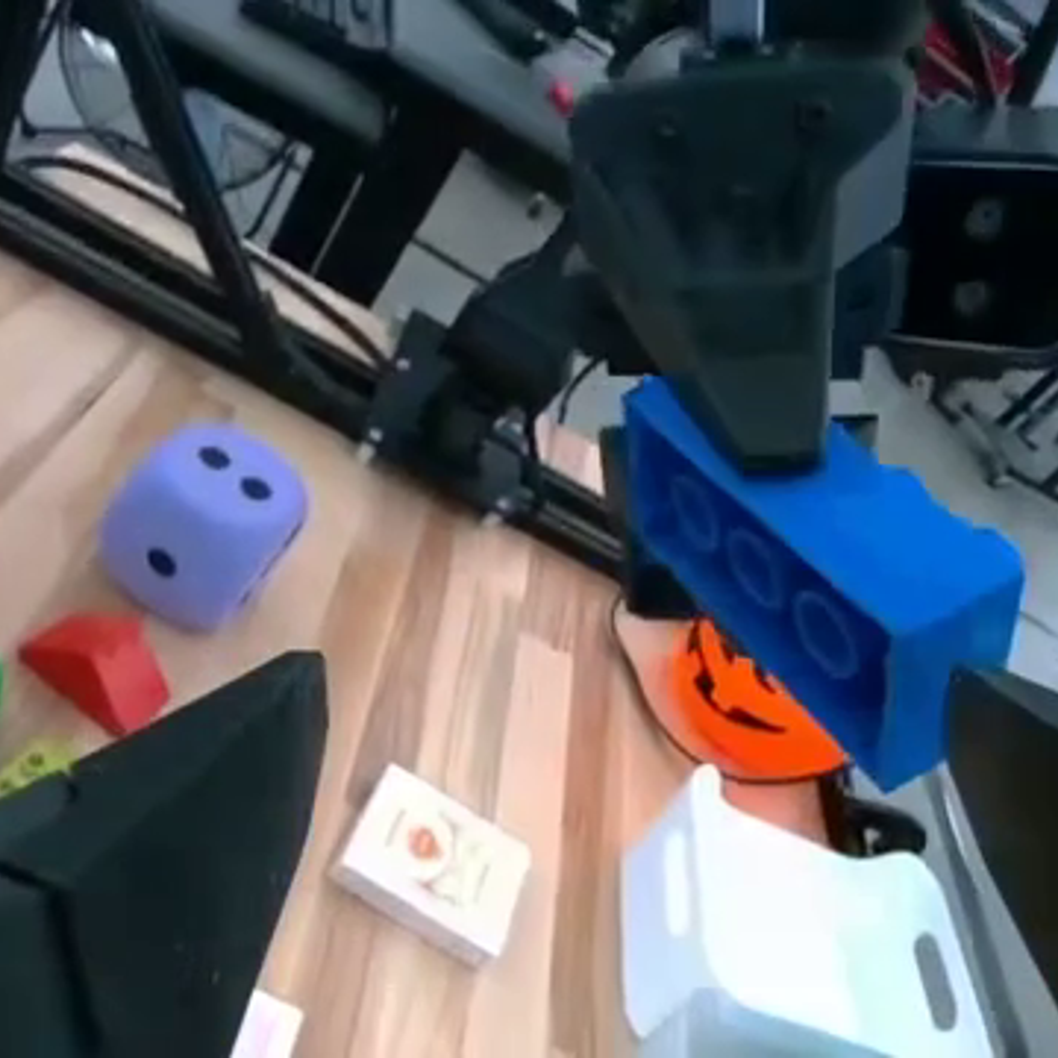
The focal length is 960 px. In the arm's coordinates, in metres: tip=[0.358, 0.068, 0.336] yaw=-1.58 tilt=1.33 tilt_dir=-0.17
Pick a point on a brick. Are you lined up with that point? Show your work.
Brick: at (815, 601)
Where the gripper would land if lowered straight down: below the image
Gap right in the image ~ 0.017 m
Gap up in the image ~ 0.012 m
Image right, in the arm's axes = (cos(yaw), sin(yaw)) = (cos(-1.58), sin(-1.58)) = (-0.009, -1.000)
Image up, in the arm's axes = (-sin(yaw), cos(yaw)) = (1.000, -0.009)
Move = gap right * image right + gap up * image up = 0.017 * (-0.009, -1.000) + 0.012 * (1.000, -0.009) = (0.012, -0.017) m
Target = tip + move = (0.358, 0.068) + (0.012, -0.017) = (0.370, 0.051) m
Length of the move = sqrt(0.012**2 + (-0.017)**2) = 0.021 m
Lined up (within 0.02 m)? 0.021 >= 0.02, so no
